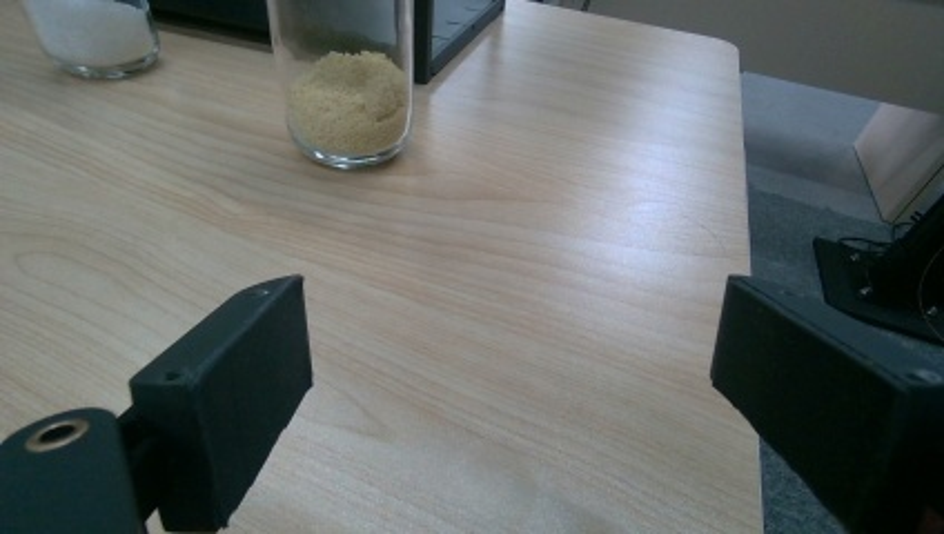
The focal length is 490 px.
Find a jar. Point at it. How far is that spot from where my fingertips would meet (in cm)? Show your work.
Where the fingertips would meet: at (508, 294), depth ≈ 11.2 cm
Jar: at (341, 38), depth ≈ 19.0 cm
Forward = object depth - fingertip depth = 19.0 - 11.2 = 7.8 cm
Right of the fingertips ≈ -6.0 cm
Down from the fingertips ≈ -9.6 cm
Distance = √(forward² + right² + down²) = √(7.8² + (-6.0)² + (-9.6)²) = 13.7 cm
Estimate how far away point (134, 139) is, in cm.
23.7
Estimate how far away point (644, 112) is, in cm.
31.3
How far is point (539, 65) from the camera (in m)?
0.357
